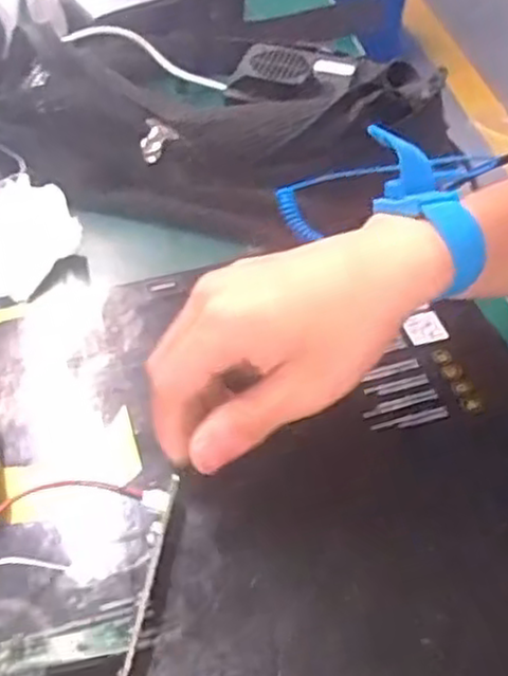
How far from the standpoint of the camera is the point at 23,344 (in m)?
0.399

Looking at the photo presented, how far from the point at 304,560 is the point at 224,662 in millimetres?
55

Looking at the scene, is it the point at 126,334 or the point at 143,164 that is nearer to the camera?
the point at 126,334

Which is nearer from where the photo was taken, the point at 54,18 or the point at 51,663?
the point at 51,663

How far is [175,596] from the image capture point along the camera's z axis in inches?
12.30

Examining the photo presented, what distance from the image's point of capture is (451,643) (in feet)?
1.013

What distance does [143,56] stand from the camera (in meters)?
0.529

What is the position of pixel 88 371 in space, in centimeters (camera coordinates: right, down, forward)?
(-8.5, 1.7, 38.9)

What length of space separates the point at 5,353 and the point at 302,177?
198mm

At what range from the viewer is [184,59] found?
1.865 feet

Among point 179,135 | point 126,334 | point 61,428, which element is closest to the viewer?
point 61,428

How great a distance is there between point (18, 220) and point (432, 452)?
0.265 m

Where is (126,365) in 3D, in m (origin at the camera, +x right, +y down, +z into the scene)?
(-0.066, 0.014, 0.395)

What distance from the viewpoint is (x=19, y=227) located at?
0.443 metres

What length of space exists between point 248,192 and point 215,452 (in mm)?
201

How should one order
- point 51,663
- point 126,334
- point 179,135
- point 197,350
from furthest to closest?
point 179,135 → point 126,334 → point 197,350 → point 51,663

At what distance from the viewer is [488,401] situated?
38.4 cm

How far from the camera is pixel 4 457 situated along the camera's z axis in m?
0.352

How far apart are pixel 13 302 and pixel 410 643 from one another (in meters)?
0.262

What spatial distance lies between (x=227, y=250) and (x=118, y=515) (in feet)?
0.625

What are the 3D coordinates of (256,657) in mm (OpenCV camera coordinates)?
(1, 123, 300)

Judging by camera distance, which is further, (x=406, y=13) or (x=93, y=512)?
(x=406, y=13)

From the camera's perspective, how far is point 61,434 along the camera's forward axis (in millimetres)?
363
